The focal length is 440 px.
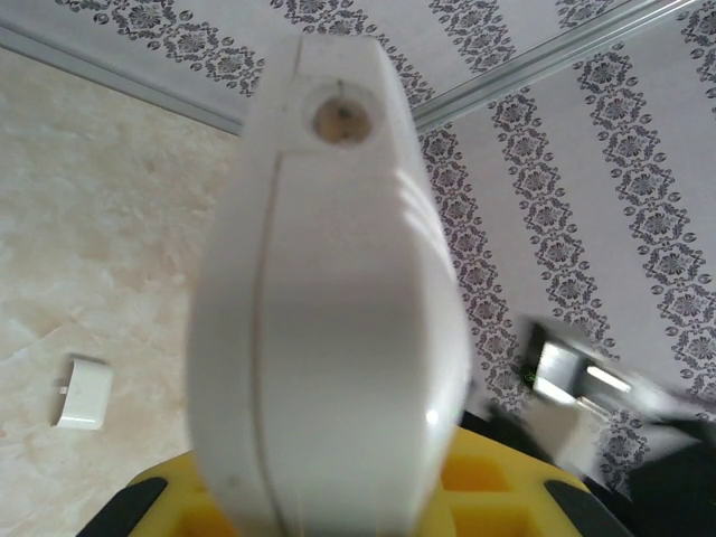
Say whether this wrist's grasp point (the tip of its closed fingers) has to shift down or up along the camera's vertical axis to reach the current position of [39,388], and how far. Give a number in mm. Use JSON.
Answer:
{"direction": "down", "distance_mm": 56}

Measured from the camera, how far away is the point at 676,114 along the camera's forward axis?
605 millimetres

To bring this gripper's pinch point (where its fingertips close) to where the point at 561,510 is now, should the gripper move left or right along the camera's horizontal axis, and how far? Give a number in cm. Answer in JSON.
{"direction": "right", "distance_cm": 2.7}

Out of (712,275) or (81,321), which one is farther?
(712,275)

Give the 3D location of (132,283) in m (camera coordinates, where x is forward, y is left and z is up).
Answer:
(0.430, 0.214, -0.011)

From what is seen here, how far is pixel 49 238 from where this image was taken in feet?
1.233

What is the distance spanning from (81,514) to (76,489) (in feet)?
0.062

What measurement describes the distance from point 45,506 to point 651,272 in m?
0.737

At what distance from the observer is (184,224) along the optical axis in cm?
50.7

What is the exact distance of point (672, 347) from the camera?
0.604 meters

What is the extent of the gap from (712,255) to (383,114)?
710 mm

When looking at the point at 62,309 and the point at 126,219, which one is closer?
the point at 62,309

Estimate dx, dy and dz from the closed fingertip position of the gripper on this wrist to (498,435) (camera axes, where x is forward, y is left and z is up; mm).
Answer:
(171, -88, -64)

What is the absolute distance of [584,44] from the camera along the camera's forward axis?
2.128 ft

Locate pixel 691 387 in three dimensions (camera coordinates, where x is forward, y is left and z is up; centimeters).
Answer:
(59.2, -46.5, -15.7)

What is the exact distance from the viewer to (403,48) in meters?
0.606

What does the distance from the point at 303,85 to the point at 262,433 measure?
0.047 m

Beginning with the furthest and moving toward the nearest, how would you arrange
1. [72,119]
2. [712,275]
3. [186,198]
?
[712,275], [186,198], [72,119]

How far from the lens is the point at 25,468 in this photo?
31.6 cm

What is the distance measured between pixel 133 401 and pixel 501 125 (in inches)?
26.11

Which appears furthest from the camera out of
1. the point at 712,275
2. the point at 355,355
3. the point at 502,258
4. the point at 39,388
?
the point at 502,258

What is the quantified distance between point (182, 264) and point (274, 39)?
291 millimetres

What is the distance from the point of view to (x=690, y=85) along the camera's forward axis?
598mm

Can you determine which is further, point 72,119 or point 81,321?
point 72,119

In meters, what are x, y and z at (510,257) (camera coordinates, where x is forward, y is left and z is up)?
(0.718, -0.262, 0.024)

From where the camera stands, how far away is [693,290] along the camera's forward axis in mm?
594

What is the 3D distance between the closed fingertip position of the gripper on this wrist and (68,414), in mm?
350
